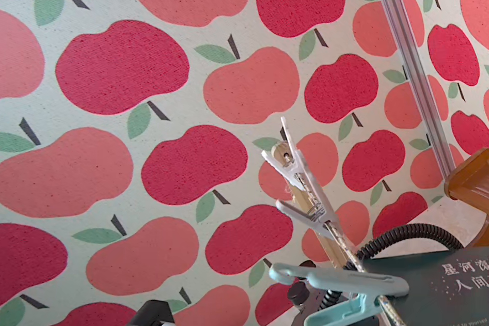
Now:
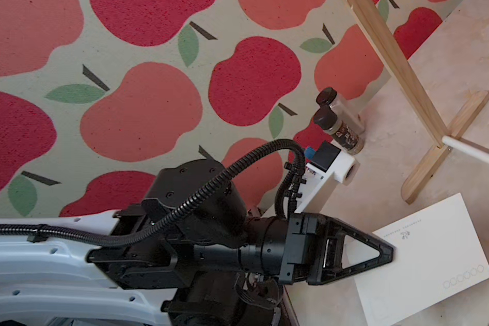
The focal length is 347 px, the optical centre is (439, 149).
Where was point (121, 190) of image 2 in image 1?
[98, 320]
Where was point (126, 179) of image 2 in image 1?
[106, 310]
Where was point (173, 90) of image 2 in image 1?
[178, 240]
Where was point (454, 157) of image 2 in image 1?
out of view
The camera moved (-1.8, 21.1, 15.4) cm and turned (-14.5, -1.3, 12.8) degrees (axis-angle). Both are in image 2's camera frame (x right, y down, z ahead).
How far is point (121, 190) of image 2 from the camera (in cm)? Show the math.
Same point in image 1: (98, 320)
Lens distortion: small, but non-square pixels can throw off triangulation
Depth by eye ~ 65.5 cm
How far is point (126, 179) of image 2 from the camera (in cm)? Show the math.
Same point in image 1: (106, 310)
Lens distortion: small, but non-square pixels can throw off triangulation
Depth by eye ~ 65.3 cm
